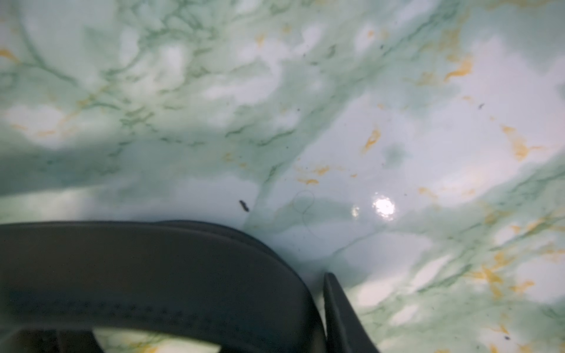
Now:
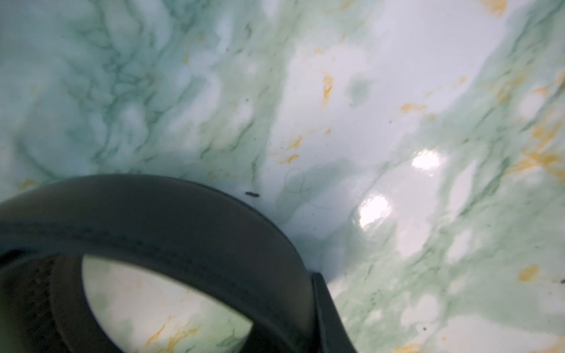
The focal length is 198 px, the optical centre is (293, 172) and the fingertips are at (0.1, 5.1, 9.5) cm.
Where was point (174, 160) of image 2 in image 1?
[197, 122]
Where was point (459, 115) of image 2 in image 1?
[455, 216]
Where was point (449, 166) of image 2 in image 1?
[428, 251]
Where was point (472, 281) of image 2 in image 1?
[399, 344]
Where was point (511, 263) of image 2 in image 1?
[433, 342]
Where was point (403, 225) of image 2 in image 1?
[372, 280]
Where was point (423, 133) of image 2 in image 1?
[424, 216]
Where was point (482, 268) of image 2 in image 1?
[411, 337]
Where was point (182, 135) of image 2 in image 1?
[218, 105]
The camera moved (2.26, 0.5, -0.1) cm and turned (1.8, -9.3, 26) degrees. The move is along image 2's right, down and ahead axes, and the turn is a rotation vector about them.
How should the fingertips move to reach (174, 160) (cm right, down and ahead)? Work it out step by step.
In image 1: (197, 122)
Lens distortion: small
Corrected for the turn = (197, 122) rotated by (-1.8, 9.3, -26) degrees = (224, 168)
Shift in x = 224 - 174 = 50 px
Pixels from centre = 224 - 293 = -69 px
Depth = (focal length * move right - pixels from centre * move ahead) / shift = (198 * 2.26 - (-69) * (-0.1)) / 50 = (447.48 - 6.9) / 50 = 440.58 / 50 = 8.8 cm
Right of the camera = (x - centre x) * depth / focal length = (174 - 293) * 8.8 / 198 = -5.3 cm
Down from the camera = (y - centre y) * depth / focal length = (160 - 172) * 8.8 / 198 = -0.5 cm
From the fingertips = (right, down, depth) - fingertips = (-5.3, -0.5, 8.8) - (0.1, 5.1, 9.5) = (-5.4, -5.6, -0.7) cm
Would the fingertips close on that exact spot? no
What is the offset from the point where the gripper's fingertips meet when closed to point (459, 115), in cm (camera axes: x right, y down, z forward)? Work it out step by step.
In image 1: (455, 216)
Lens distortion: small
Corrected for the turn = (455, 216) rotated by (-1.8, 9.3, -26) degrees = (522, 133)
Shift in x = 522 - 459 = 63 px
Pixels from centre = 522 - 293 = 229 px
Depth = (focal length * move right - pixels from centre * move ahead) / shift = (198 * 2.26 - 229 * (-0.1)) / 63 = (447.48 - (-22.9)) / 63 = 470.38 / 63 = 7.5 cm
Right of the camera ~ 6.3 cm
Down from the camera ~ -2.0 cm
From the fingertips = (right, down, depth) - fingertips = (6.3, -2.0, 7.5) - (0.1, 5.1, 9.5) = (6.2, -7.1, -2.0) cm
Would the fingertips close on that exact spot? no
